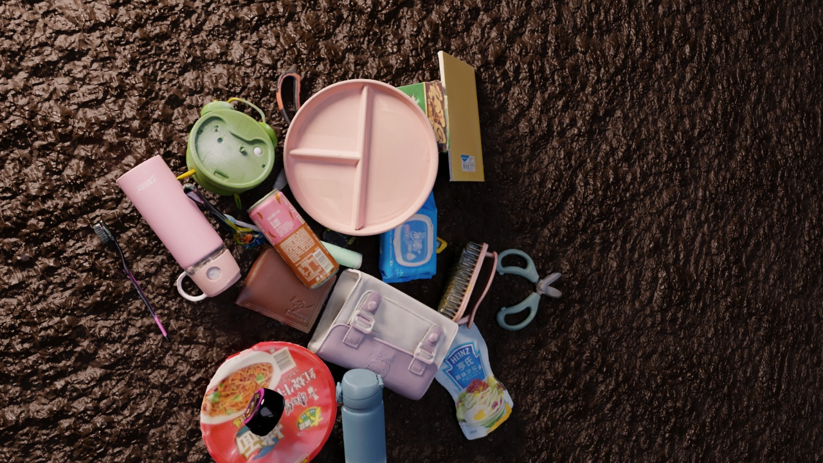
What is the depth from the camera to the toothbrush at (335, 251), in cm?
88.7
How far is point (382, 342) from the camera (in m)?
0.872
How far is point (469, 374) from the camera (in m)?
1.001
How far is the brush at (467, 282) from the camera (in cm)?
100.5
